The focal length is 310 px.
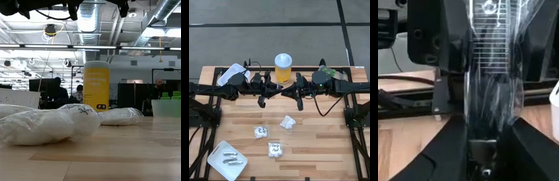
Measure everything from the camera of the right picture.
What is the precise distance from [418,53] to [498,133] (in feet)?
0.238

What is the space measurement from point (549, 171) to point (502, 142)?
0.027 metres

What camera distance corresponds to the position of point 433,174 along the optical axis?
65 mm

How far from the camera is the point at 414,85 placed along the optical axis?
723mm

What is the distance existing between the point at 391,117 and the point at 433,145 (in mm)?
575

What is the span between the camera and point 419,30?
5.78 inches

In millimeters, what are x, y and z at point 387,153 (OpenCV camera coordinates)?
(-147, 114, 559)

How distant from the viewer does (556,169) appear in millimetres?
69

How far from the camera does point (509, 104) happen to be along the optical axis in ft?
0.296

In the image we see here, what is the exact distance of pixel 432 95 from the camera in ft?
2.186

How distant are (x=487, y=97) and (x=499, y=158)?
20mm

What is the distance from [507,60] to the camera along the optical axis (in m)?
0.088

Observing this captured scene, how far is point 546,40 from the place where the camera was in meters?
0.086

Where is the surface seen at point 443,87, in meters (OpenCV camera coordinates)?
(-0.054, -0.008, 0.662)

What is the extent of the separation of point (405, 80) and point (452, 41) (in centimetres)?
67.3

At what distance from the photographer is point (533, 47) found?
8.4cm

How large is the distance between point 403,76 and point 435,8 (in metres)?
0.630

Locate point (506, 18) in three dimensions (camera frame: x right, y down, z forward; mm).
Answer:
(11, -21, 88)
